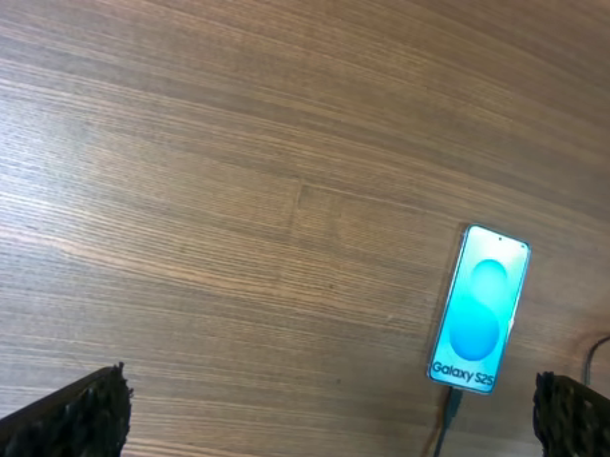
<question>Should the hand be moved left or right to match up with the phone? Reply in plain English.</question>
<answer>Right!</answer>
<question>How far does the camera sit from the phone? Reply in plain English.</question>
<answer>About 39.7 centimeters from the camera.</answer>
